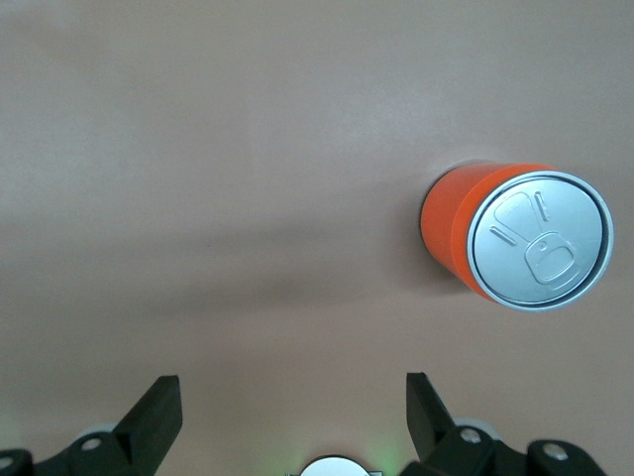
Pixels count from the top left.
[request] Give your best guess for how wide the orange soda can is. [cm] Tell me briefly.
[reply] Looks like 16.5cm.
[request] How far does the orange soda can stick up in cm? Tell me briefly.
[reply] It's 19.7cm tall.
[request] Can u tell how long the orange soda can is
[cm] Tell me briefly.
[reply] Around 24.5cm, longest side.
